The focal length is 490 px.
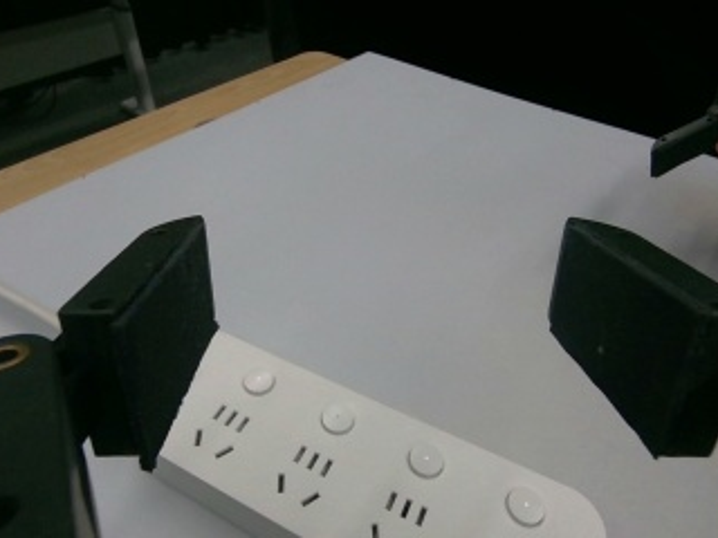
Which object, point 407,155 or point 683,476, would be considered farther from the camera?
point 407,155

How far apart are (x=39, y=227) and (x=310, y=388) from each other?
0.262 metres

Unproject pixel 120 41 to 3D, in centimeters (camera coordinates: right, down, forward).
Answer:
(-82.8, -78.9, 165.7)

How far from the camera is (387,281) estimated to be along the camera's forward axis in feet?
1.082

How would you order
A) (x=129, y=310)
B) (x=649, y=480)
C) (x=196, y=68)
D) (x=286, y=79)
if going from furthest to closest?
(x=196, y=68)
(x=286, y=79)
(x=649, y=480)
(x=129, y=310)

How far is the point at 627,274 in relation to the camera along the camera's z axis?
0.288 ft

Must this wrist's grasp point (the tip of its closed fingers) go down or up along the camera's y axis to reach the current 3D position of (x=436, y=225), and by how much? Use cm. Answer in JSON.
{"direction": "up", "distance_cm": 3.6}

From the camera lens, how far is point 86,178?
1.318 feet

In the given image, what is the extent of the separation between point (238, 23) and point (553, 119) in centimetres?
237.2

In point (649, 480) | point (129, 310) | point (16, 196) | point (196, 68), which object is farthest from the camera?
point (196, 68)

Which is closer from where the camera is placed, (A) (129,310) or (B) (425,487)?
(A) (129,310)

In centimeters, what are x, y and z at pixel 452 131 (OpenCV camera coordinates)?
(9.3, -13.8, 48.9)

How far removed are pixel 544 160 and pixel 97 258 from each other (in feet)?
1.259

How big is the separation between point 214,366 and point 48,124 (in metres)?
1.961

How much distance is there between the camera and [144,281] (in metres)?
0.079

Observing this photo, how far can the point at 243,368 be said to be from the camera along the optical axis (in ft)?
0.776

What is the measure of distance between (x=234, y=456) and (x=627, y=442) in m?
0.195

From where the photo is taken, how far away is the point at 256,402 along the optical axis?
8.81 inches

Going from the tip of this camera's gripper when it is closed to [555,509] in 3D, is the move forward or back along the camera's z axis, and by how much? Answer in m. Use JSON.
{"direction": "forward", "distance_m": 0.083}

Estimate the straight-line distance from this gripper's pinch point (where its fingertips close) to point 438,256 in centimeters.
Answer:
24.3

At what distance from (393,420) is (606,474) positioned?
11.1cm

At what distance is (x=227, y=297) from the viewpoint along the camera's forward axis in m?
0.312

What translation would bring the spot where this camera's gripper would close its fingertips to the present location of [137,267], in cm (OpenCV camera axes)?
(-4.5, -0.2, -2.9)

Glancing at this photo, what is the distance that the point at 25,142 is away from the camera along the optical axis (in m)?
1.682

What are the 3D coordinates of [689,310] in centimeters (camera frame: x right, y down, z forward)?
(5.0, 0.6, 7.5)

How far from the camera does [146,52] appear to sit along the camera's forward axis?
7.003 feet

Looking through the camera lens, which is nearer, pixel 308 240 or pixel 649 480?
pixel 649 480
